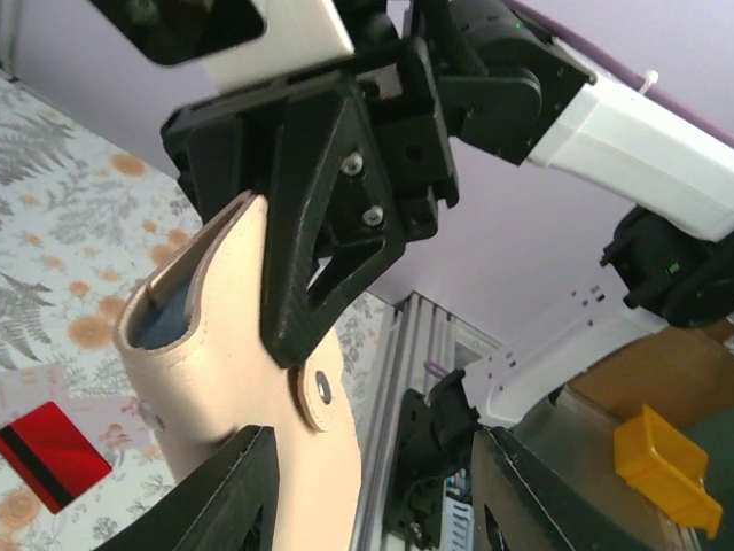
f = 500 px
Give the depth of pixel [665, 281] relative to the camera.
37 cm
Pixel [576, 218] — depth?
74 cm
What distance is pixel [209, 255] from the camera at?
10 cm
